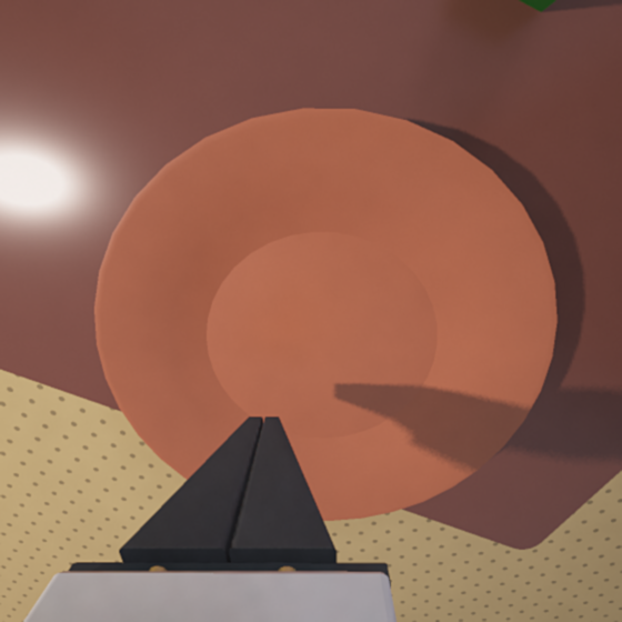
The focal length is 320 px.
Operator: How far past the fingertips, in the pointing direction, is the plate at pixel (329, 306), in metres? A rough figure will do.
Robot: 0.04 m
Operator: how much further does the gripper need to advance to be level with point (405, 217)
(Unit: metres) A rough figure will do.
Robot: 0.03 m
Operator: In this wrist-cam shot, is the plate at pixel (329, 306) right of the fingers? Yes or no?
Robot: Yes
